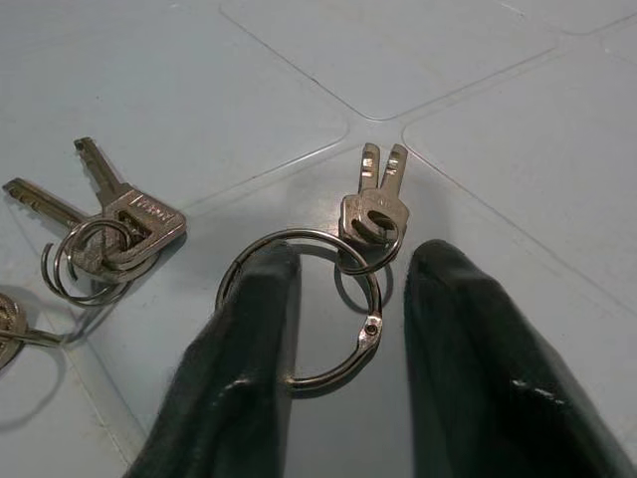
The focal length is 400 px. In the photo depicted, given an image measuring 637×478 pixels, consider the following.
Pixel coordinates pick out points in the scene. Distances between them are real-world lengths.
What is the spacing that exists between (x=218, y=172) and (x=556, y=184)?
108 mm

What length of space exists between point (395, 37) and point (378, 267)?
0.12 m

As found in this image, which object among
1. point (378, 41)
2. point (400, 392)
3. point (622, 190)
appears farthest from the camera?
point (378, 41)

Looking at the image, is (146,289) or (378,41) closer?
(146,289)

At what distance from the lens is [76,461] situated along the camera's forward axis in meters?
0.08

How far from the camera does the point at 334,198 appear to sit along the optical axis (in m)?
0.12

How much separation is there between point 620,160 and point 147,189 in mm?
154

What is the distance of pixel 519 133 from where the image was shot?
14.2 cm

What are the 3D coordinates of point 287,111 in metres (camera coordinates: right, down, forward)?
(-0.011, -0.044, 0.146)

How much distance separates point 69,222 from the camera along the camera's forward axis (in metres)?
0.11

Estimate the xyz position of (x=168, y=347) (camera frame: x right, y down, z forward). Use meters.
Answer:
(-0.035, 0.027, 0.096)

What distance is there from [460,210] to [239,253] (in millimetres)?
66

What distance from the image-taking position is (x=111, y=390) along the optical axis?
0.09 meters

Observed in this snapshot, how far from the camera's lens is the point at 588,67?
0.549 feet

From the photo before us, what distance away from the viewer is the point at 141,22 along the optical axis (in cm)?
17.6

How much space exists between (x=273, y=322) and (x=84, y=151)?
3.70 inches

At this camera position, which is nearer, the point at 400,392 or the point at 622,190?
the point at 400,392

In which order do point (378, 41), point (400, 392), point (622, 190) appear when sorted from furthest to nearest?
1. point (378, 41)
2. point (622, 190)
3. point (400, 392)

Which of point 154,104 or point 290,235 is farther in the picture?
point 154,104

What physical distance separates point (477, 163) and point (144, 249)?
10.5 cm

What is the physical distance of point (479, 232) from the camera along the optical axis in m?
0.12

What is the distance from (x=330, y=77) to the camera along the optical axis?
15.8 centimetres

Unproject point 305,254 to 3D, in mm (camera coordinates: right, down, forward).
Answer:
(-3, 5, 111)
